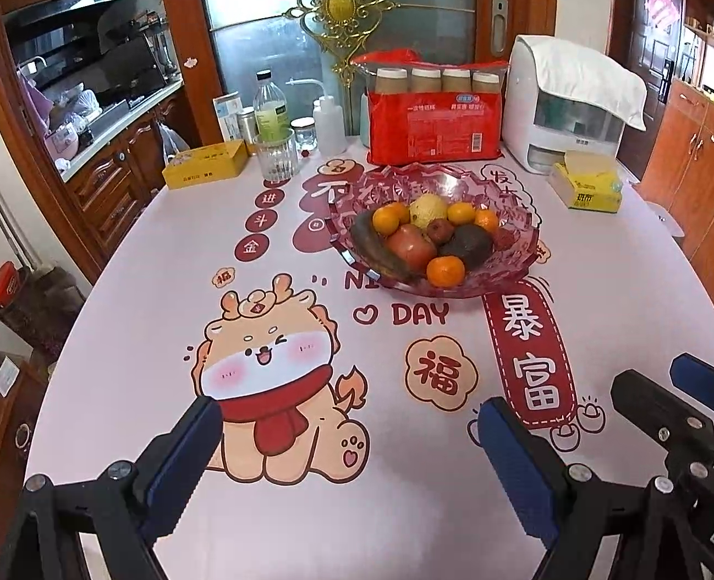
What distance separates the surface at (607, 305) from the camera? (Unit: millimetres)
It's roughly 394mm from the lens.
distance camera the fruit bowl at (434, 233)
(Unit: millimetres)
It's about 410mm away.
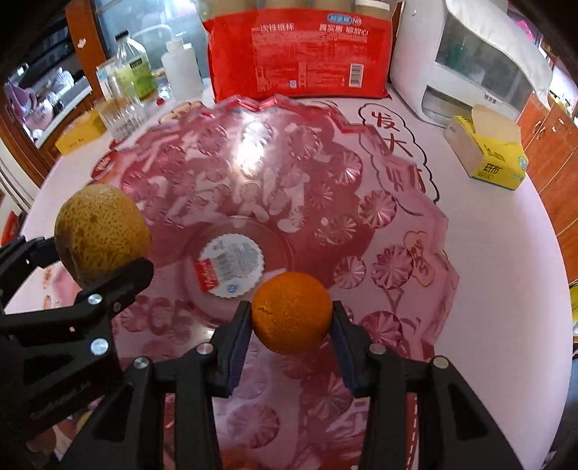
What distance separates the white label at (231, 266) from the camera? (Unit: millimetres)
It's roughly 169mm from the lens.
distance camera the pear at (101, 235)
(Unit: millimetres)
It's about 80mm away.
